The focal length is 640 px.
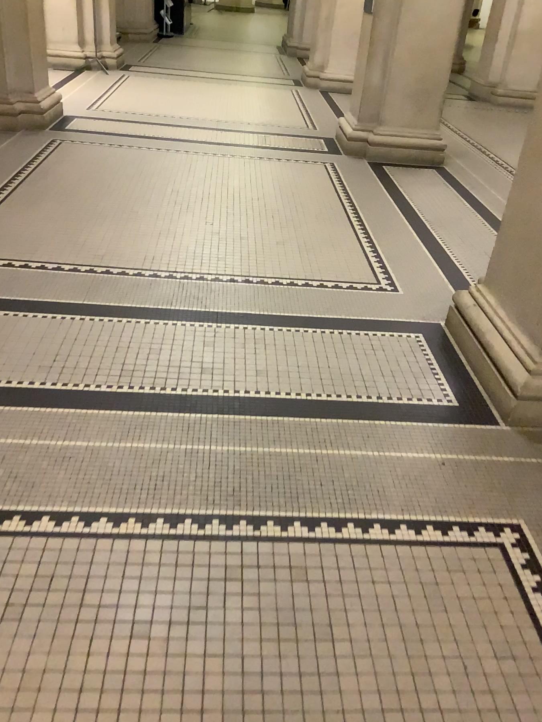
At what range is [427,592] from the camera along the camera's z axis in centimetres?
173

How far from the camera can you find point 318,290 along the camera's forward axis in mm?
3319

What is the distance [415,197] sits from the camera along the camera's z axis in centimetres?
486

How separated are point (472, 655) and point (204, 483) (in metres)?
0.89

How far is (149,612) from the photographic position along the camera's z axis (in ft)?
5.24

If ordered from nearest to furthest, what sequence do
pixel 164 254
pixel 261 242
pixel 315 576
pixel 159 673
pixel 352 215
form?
pixel 159 673, pixel 315 576, pixel 164 254, pixel 261 242, pixel 352 215

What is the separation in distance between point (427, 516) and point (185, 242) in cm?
232

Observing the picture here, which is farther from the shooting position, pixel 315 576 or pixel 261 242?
pixel 261 242

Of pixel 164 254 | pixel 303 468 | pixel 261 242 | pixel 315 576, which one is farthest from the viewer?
pixel 261 242

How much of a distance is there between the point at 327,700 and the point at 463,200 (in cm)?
419

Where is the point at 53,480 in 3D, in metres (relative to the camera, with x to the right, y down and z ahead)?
(-0.66, 0.36, 1.96)

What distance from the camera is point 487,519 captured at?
1.97 meters

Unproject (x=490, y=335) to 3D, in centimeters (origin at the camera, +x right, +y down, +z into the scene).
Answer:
(90, -10, 263)

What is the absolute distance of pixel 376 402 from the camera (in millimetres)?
2483

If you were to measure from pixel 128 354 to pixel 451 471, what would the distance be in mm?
1333

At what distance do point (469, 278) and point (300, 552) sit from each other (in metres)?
2.42

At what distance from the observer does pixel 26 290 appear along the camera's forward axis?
3.05m

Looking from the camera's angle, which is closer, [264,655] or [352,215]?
[264,655]

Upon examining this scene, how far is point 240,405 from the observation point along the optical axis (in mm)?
2374

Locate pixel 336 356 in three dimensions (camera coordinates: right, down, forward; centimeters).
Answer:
(28, -2, 275)

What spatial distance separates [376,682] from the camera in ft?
4.88

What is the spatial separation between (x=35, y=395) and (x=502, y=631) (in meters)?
1.69

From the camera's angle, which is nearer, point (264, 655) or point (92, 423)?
point (264, 655)
